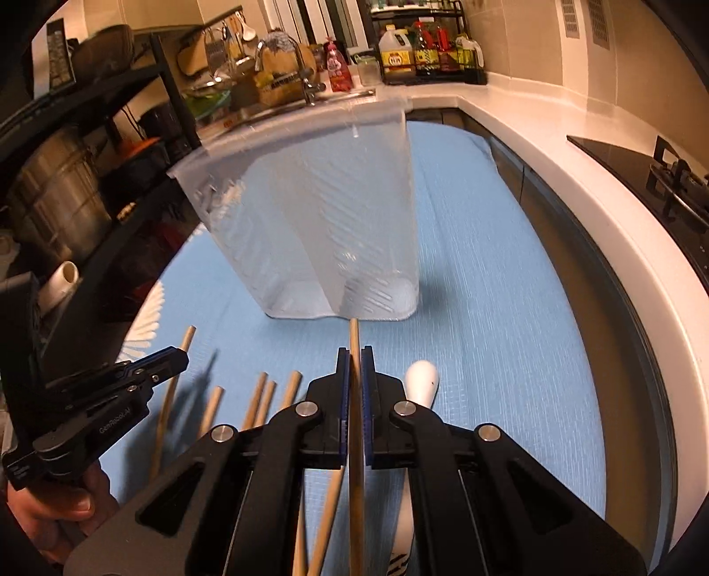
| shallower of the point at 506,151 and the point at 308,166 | The point at 308,166. |
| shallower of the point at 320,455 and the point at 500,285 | The point at 320,455. |
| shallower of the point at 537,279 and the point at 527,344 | The point at 527,344. |
